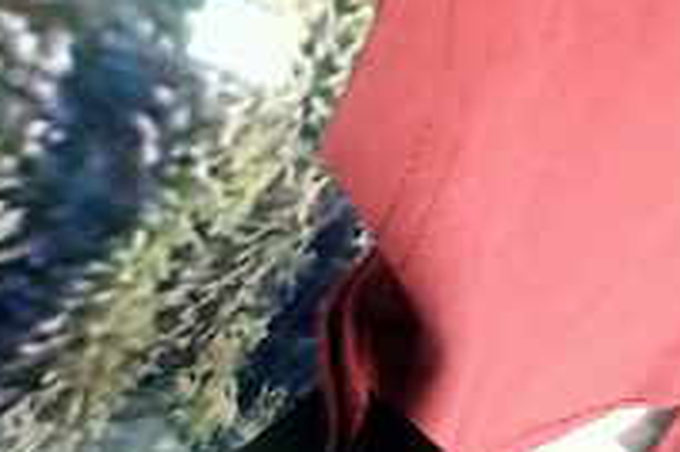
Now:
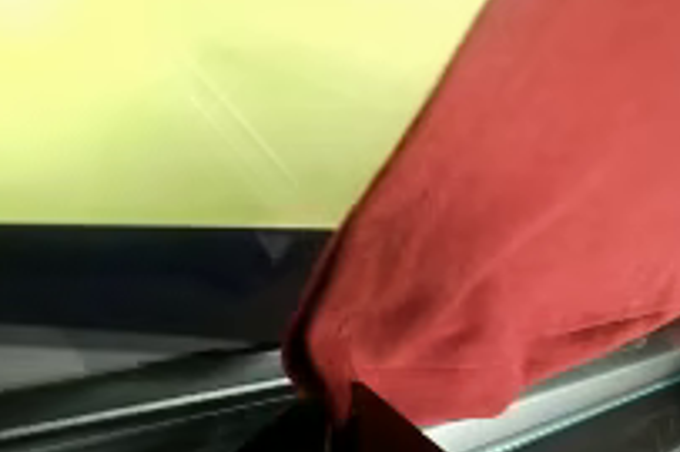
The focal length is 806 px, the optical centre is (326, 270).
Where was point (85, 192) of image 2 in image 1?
out of view
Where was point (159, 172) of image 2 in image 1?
out of view
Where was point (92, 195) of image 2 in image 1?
out of view
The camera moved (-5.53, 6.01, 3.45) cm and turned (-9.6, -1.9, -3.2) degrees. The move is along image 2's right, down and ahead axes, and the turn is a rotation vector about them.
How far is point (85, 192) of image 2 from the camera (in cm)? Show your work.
Match in image 1: out of view, so can't triangulate
Depth ≈ 11.1 cm
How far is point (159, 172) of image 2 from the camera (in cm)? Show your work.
Match in image 1: out of view, so can't triangulate
Depth ≈ 11.7 cm
